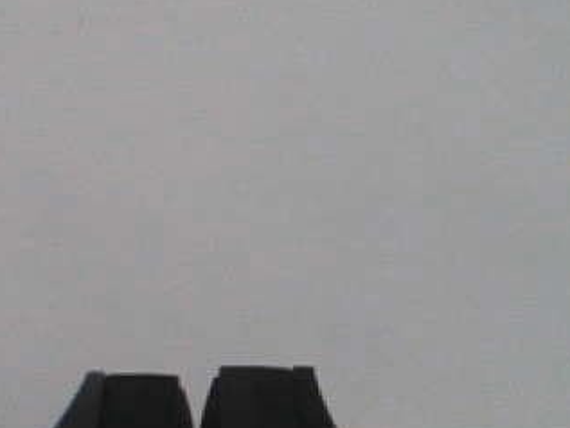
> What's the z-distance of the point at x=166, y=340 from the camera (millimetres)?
Roughly 697 millimetres from the viewpoint.
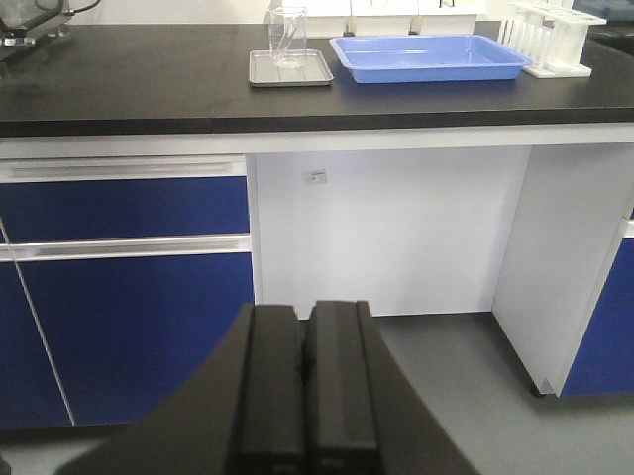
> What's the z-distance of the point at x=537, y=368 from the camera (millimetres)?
Roughly 1125 millimetres from the viewpoint.
